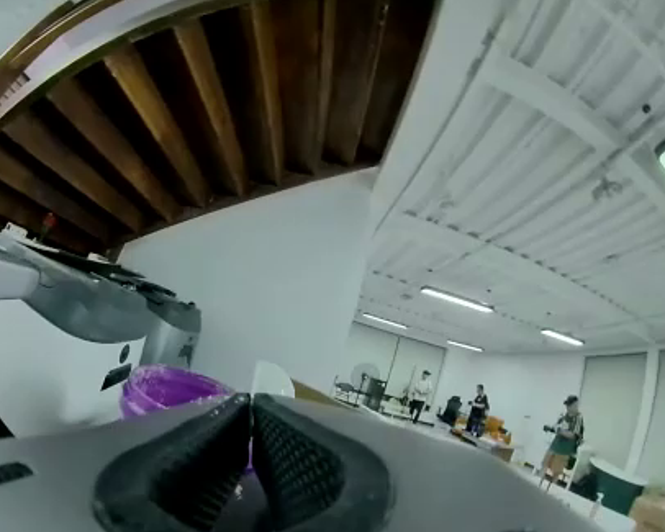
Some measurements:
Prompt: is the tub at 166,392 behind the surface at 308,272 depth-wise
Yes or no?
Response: no

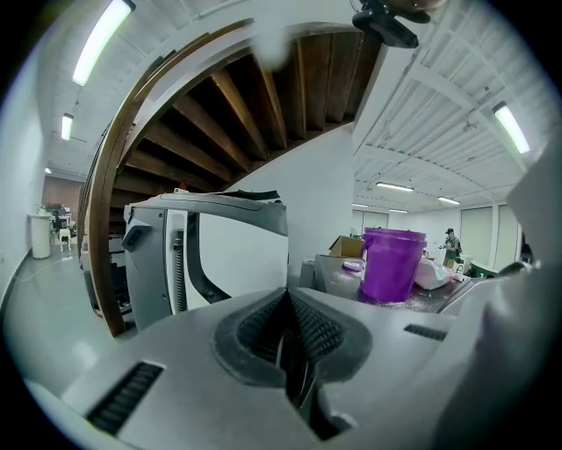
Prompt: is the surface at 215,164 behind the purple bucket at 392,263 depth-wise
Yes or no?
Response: yes

